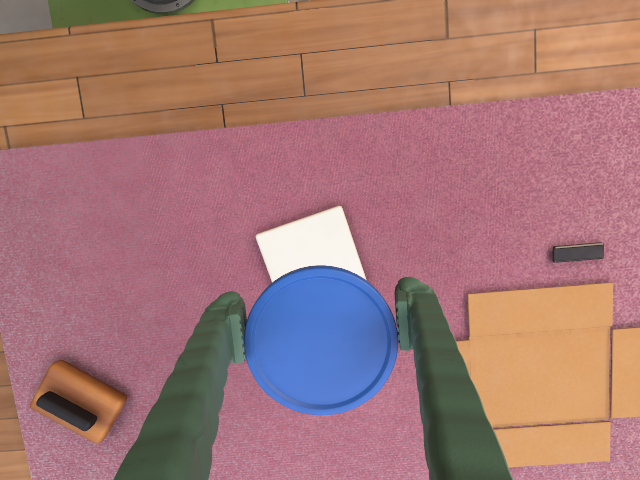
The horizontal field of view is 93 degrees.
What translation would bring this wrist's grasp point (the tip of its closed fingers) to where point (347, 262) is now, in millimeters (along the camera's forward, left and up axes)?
(237, -41, 19)

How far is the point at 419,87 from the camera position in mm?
454

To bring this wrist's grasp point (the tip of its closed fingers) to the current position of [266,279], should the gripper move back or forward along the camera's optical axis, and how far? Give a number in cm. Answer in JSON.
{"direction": "forward", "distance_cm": 25.6}

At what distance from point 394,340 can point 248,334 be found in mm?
94

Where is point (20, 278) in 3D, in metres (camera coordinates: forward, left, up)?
(0.492, 0.482, -0.062)

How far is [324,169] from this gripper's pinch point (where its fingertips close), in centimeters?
28.5

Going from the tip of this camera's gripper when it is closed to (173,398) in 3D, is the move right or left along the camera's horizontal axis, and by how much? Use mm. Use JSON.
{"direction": "left", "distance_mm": 54}

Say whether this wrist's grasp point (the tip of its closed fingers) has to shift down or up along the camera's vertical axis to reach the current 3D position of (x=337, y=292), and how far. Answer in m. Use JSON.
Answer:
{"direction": "up", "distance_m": 0.020}

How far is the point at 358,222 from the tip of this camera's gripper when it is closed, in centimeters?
26.3

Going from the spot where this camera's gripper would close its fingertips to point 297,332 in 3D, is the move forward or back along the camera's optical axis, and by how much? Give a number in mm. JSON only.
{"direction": "back", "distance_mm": 29}

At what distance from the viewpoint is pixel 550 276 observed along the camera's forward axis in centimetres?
47.4

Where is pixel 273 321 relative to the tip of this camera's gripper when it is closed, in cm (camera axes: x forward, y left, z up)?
(-3.0, 3.1, 0.1)

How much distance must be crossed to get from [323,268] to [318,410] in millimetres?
96

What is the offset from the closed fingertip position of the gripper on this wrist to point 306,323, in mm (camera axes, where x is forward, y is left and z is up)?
(-30, 9, -1)

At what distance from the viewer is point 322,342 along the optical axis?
0.199 metres

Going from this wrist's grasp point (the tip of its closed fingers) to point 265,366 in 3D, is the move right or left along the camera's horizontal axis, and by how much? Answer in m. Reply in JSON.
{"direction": "left", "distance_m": 0.036}

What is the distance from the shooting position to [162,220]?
0.476 m

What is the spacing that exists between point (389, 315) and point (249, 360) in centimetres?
9.5

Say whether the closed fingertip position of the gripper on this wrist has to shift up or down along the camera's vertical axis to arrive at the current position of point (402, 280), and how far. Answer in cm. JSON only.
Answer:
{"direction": "up", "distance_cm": 2.5}

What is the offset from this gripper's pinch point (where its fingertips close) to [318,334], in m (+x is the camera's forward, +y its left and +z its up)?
(-0.029, 0.001, -0.008)
